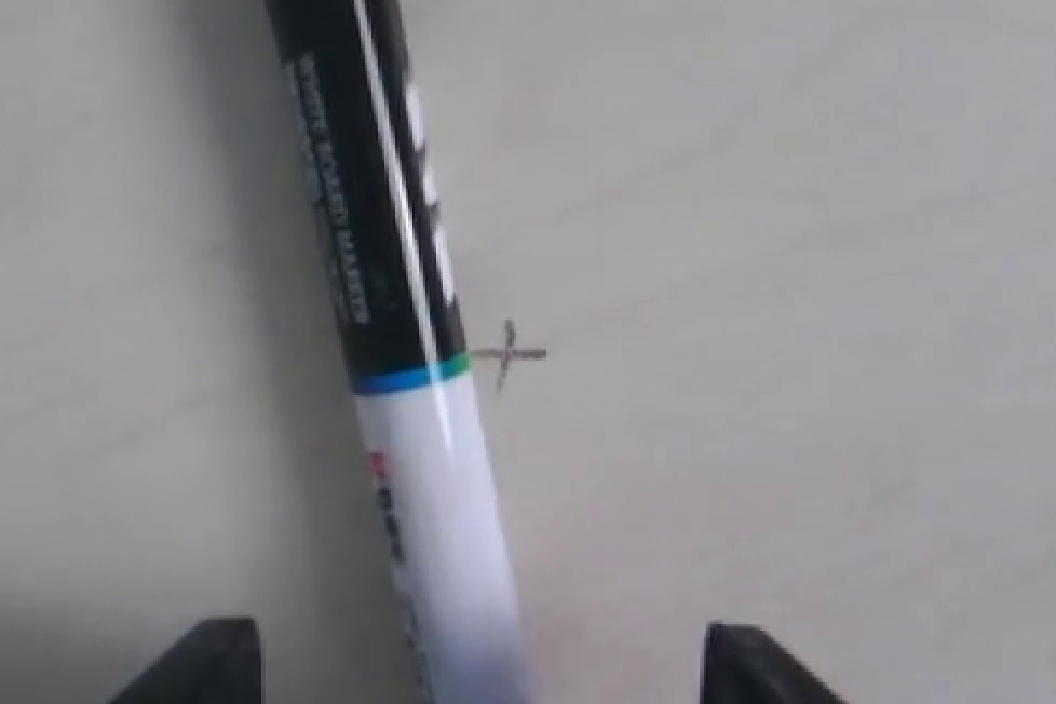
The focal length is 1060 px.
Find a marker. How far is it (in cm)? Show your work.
Position in the image: (415, 409)
Opposite edges: (360, 428), (478, 401)
Apparent size = √((478 − 360)² + (428 − 401)²) = 121 px
True size ≈ 1.5 cm
Distance from the camera = focal length × true size / apparent size = 1060 × 1.5 / 121 = 13.1 cm
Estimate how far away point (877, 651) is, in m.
0.145
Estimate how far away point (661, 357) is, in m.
0.137
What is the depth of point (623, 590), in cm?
14.4
